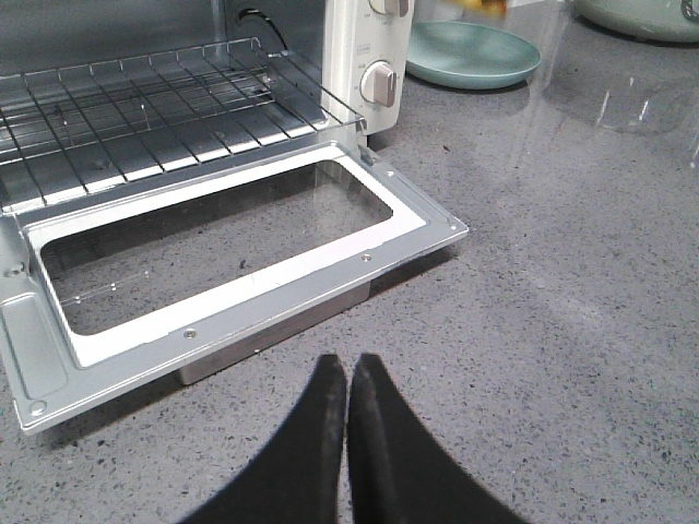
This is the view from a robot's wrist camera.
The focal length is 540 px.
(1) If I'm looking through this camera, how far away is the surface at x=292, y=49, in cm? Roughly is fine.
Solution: 49
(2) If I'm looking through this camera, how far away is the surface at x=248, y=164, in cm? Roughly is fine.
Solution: 43
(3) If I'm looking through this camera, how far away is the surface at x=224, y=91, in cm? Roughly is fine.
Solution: 53
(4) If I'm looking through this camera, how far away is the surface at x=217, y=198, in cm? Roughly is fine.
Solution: 45
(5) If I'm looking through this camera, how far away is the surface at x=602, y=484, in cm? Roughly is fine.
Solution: 28
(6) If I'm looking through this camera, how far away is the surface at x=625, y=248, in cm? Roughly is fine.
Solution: 43
